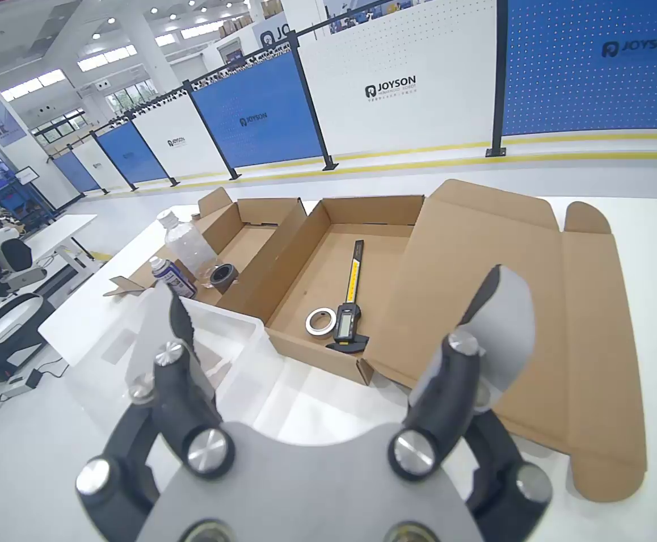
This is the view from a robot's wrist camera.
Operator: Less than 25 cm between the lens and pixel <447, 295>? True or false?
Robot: false
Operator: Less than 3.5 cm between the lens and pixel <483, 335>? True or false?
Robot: false
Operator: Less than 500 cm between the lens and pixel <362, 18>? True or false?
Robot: true
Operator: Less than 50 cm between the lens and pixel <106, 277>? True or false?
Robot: false
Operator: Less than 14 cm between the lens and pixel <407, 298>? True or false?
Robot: false
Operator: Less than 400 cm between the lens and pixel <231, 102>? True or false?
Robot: true
